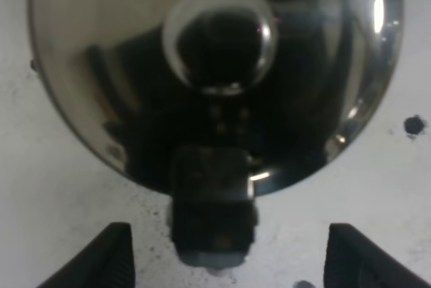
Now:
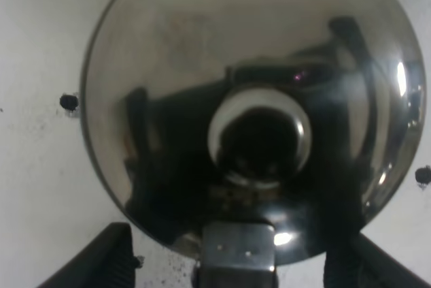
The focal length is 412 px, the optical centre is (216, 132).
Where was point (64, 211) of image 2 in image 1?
[44, 180]
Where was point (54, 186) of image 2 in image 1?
[31, 154]
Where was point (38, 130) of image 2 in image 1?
[10, 95]
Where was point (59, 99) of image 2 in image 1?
[29, 63]
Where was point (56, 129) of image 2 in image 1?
[29, 93]
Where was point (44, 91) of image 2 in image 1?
[14, 53]
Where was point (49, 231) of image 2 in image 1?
[29, 202]
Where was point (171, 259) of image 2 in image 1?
[157, 224]
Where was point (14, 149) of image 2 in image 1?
out of view
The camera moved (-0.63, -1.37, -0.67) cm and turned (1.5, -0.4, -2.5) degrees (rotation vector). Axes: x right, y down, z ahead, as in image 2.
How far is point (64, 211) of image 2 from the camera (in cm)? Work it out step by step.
Match in image 1: (44, 180)
Lens distortion: small
With the camera's turn undone = (44, 180) rotated by (-1.5, 0.4, 2.5) degrees = (45, 183)
Shift in y = 183 - 211 = -28 px
Pixels from centre = 183 - 132 = 51 px
Depth = (focal length * move down - pixels from centre * move ahead) / shift = (412 * (-1.37) - 51 * (-0.67)) / (-28) = (-564.44 - (-34.17)) / (-28) = -530.27 / (-28) = 18.9 cm
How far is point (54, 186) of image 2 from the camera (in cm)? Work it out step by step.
Match in image 1: (31, 154)
Lens distortion: small
With the camera's turn undone = (31, 154) rotated by (-1.5, 0.4, 2.5) degrees = (33, 157)
Shift in y = 157 - 186 = -29 px
Pixels from centre = 157 - 132 = 25 px
Depth = (focal length * move down - pixels from centre * move ahead) / shift = (412 * (-1.37) - 25 * (-0.67)) / (-29) = (-564.44 - (-16.75)) / (-29) = -547.69 / (-29) = 18.9 cm
